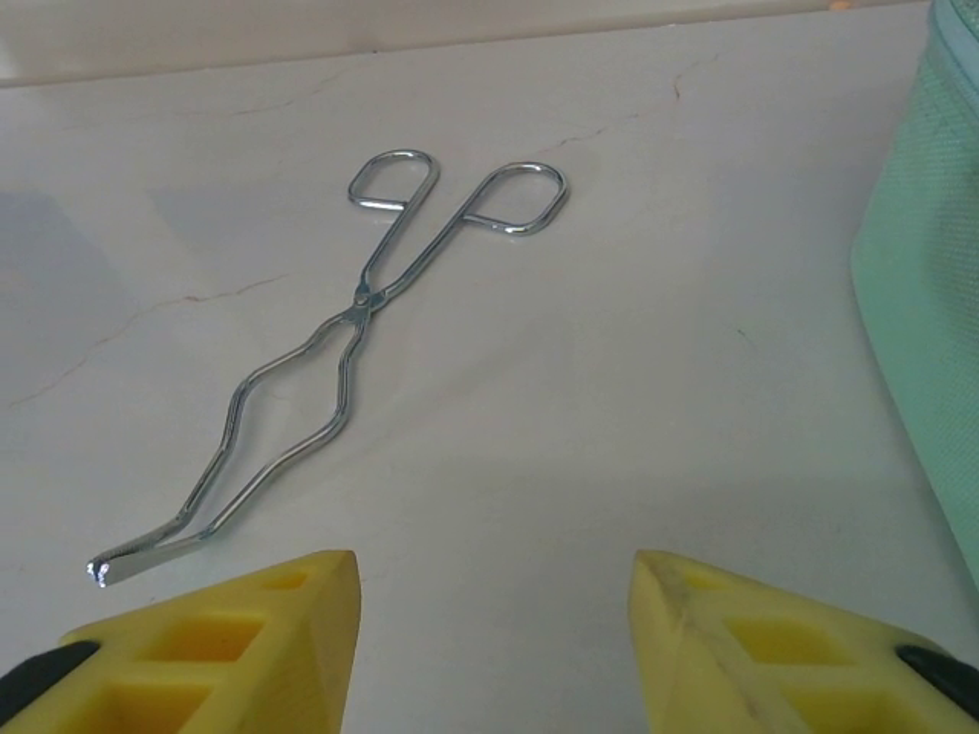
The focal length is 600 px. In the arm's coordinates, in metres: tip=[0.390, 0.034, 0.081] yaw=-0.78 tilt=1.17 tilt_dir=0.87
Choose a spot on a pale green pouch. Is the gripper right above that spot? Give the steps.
Pale green pouch: at (933, 308)
Spot straight below the gripper: (538, 683)
Error right in the image ≈ 0.105 m
Error up in the image ≈ 0.073 m
Image right, in the arm's axes = (cos(yaw), sin(yaw)) = (cos(-0.78), sin(-0.78)) = (0.711, -0.703)
Image up, in the arm's axes = (-sin(yaw), cos(yaw)) = (0.703, 0.711)
Move = error right × image right + error up × image up = 0.105 × (0.711, -0.703) + 0.073 × (0.703, 0.711) = (0.126, -0.022) m
Target = tip + move = (0.390, 0.034) + (0.126, -0.022) = (0.516, 0.012) m
Length of the move = √(0.126² + (-0.022)²) = 0.128 m
Lined up (within 0.02 m)? 0.128 ≥ 0.02, so no
